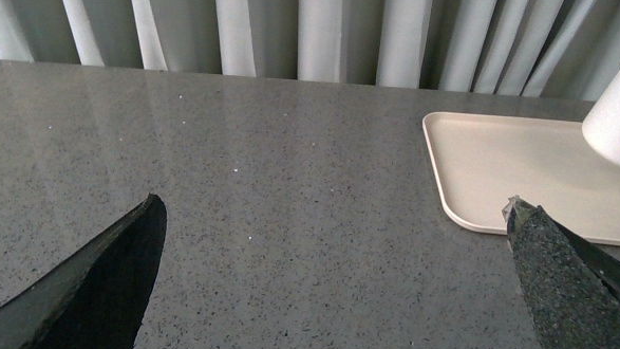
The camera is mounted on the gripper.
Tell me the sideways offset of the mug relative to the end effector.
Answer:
0.288 m right.
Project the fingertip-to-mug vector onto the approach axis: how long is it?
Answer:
0.264 m.
